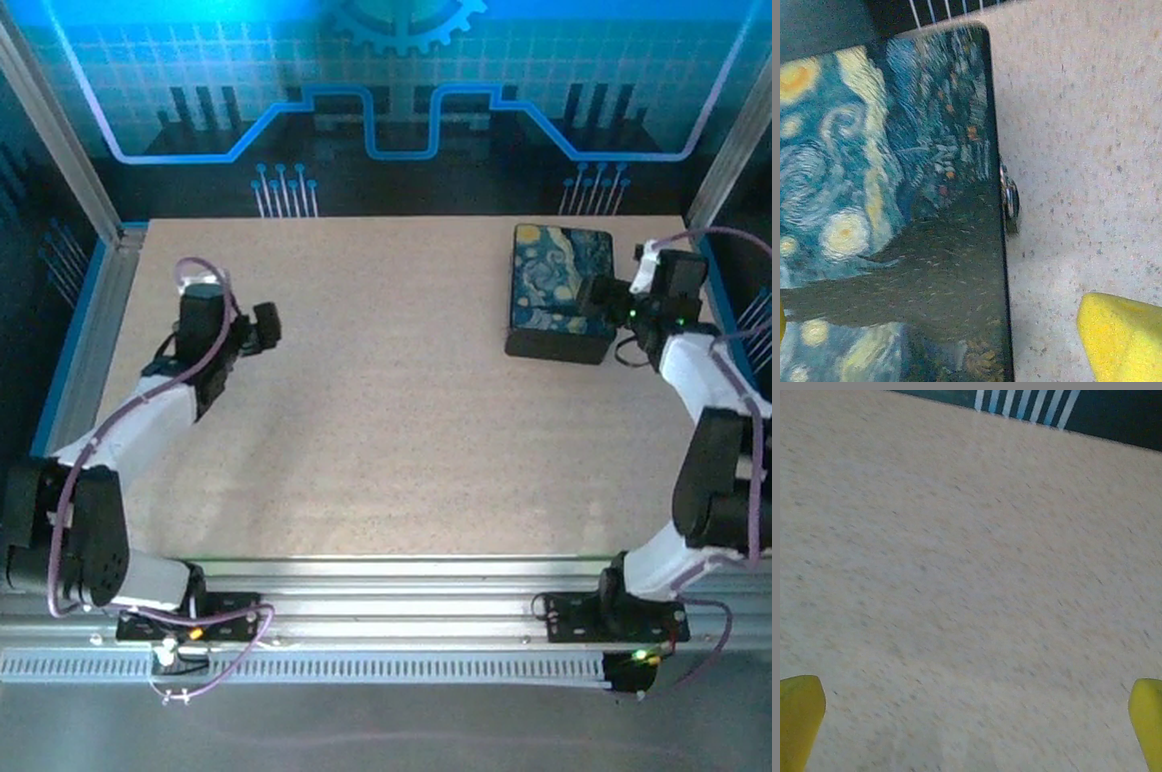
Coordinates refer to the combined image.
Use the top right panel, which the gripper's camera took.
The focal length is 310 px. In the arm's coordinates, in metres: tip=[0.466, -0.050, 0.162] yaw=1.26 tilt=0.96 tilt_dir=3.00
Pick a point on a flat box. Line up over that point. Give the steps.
Flat box: pixel (876, 183)
Where the gripper would land: (958, 326)
Gap right in the picture: about -0.046 m
Gap up in the picture: about 0.081 m
Picture right, in the arm's axes = (cos(yaw), sin(yaw)) = (cos(1.26), sin(1.26)) = (0.306, 0.952)
Picture up, in the arm's axes = (-sin(yaw), cos(yaw)) = (-0.952, 0.306)
Move = gap right * picture right + gap up * picture up = -0.046 * (0.306, 0.952) + 0.081 * (-0.952, 0.306) = (-0.091, -0.019) m
New position = tip + move = (0.466, -0.050) + (-0.091, -0.019) = (0.375, -0.069) m
Distance to move = sqrt((-0.091)^2 + (-0.019)^2) = 0.093 m
Lined up before moving (within 0.02 m)? 0.093 >= 0.02, so no
